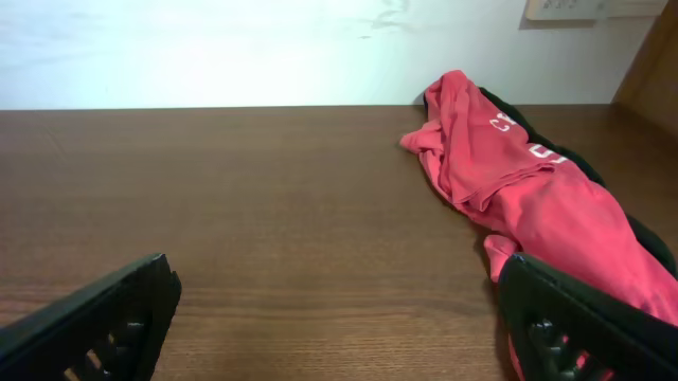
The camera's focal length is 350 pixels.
**left shift needed to align gripper with the cloth at pixel x=512, y=184? Reply YES or NO.**
NO

**Where does the black garment at pixel x=648, y=238 sit laterally compared with the fingertips in centimetres?**
27.8 to the right

**What forward distance along the gripper's axis separates the fingertips from the cloth at pixel x=512, y=184 in centimetres? Number only.**
24.1

**In gripper-forward terms, how far away is the black garment at pixel x=648, y=238 from the tips in centimetres? Number only.**
18.9

